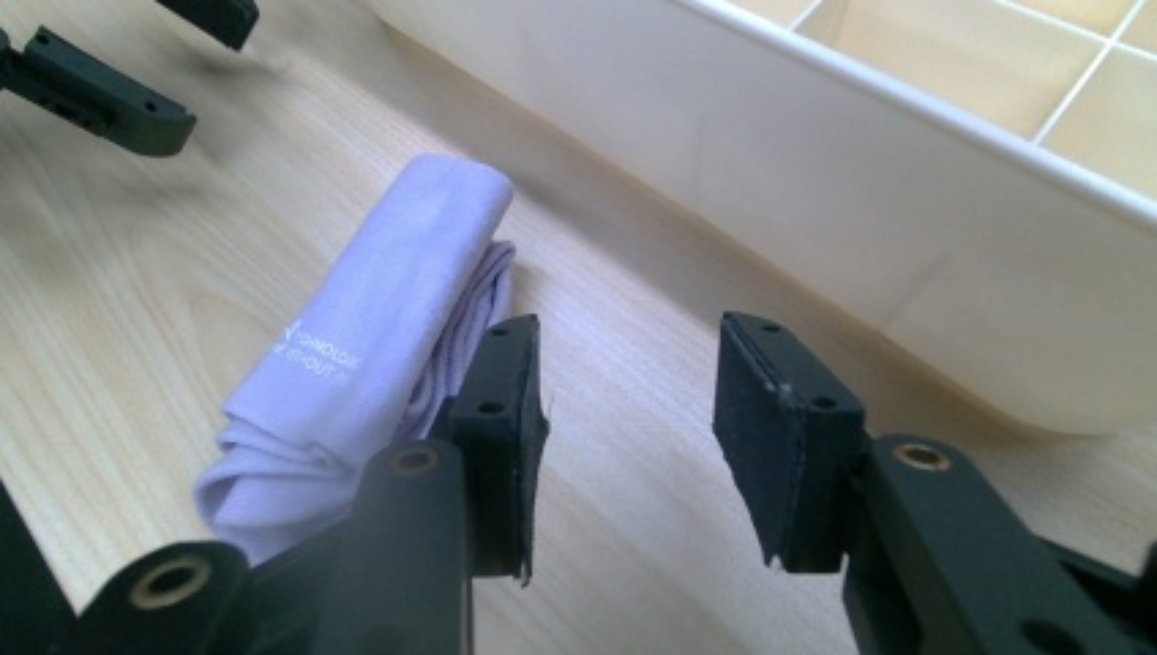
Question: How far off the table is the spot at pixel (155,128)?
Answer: Its height is 1.2in.

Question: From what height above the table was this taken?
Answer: It's 5.8in up.

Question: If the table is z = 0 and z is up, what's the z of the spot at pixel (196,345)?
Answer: Its height is 0.0in.

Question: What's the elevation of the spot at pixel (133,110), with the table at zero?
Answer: It's 1.5in up.

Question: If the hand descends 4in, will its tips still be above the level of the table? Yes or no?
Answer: no

